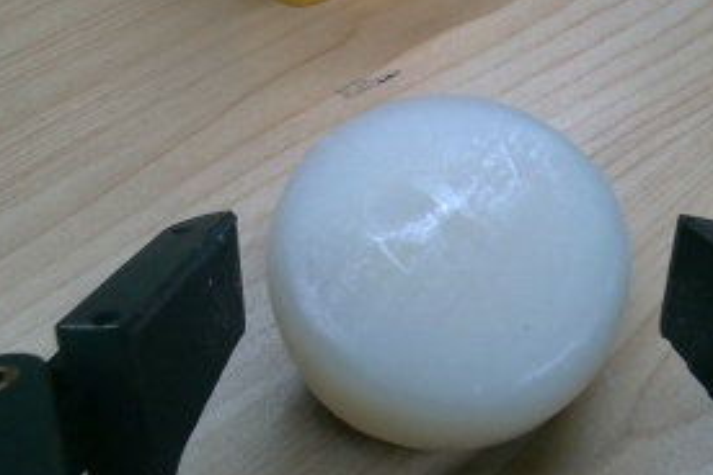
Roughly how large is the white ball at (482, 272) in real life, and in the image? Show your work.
Real size ~ 6.1 cm
Edge pixels: (269, 272), (629, 272)
Apparent size = 629 - 269 = 360 px
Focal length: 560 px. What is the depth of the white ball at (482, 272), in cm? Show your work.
Depth = focal length * real size / apparent size = 560 * 6.1 / 360 = 9.5 cm
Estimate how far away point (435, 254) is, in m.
0.093
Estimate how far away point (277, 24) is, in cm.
17.2
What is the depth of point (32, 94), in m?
0.160
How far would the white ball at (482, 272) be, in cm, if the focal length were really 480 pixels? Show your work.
Depth = focal length * real size / apparent size = 480 * 6.1 / 360 = 8.1 cm
